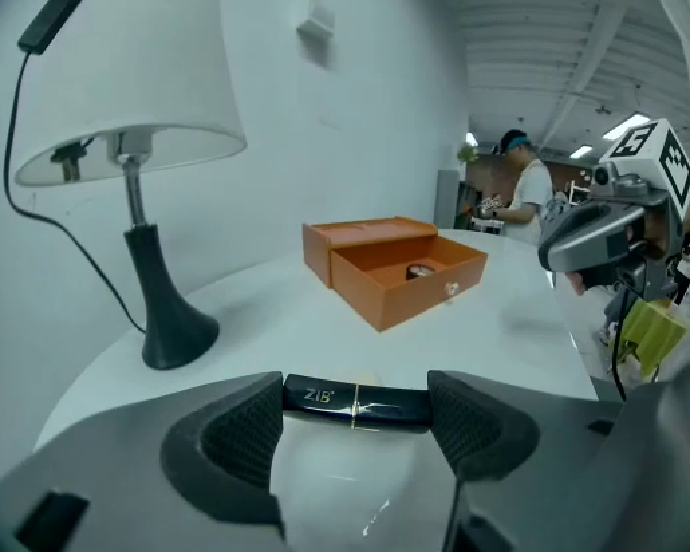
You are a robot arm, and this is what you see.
<question>what is distance of pixel <426, 454> to the camera</question>
<answer>About 105 millimetres.</answer>
<question>If I'm looking through this camera, how far away is pixel <445, 94>?</question>
<answer>About 951 millimetres.</answer>
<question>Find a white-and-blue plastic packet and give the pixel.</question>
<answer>Not in view.</answer>
